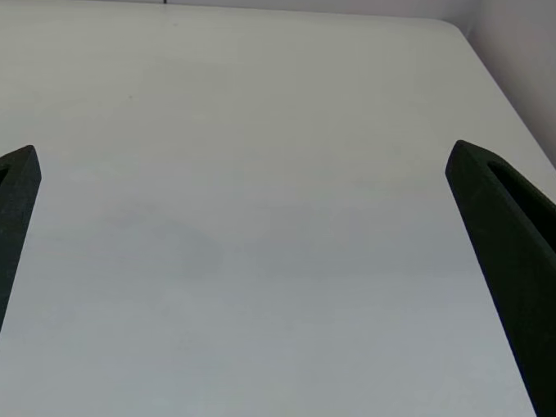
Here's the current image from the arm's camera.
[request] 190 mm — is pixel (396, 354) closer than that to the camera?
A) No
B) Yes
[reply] A
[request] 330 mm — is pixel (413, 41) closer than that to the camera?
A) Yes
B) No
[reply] B
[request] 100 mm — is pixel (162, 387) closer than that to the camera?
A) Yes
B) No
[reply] B
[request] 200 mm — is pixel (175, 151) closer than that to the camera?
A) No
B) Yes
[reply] A
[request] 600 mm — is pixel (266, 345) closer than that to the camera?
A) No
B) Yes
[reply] B
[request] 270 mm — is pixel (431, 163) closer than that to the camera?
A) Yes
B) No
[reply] B
